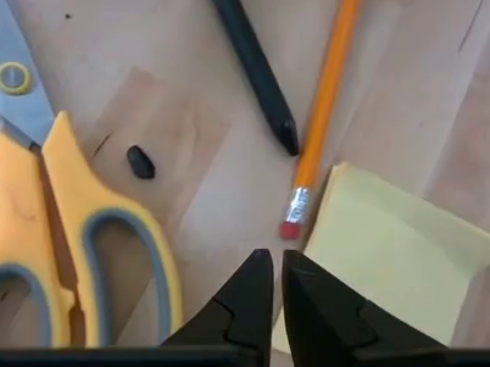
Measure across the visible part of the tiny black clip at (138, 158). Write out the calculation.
Actual size ~ 1.3 cm
Edge pixels: (132, 146), (148, 179)
Size in the image = sqrt((148 - 132)**2 + (179 - 146)**2) = 37 px
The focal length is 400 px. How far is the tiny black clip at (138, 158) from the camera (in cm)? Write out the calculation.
Distance = focal length * actual size / size in the image = 400 * 1.3 / 37 = 14.1 cm
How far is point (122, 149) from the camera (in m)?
0.146
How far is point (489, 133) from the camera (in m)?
0.193
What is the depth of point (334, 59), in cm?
16.8
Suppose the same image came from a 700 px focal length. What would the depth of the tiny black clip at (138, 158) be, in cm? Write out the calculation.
Distance = focal length * actual size / size in the image = 700 * 1.3 / 37 = 24.6 cm
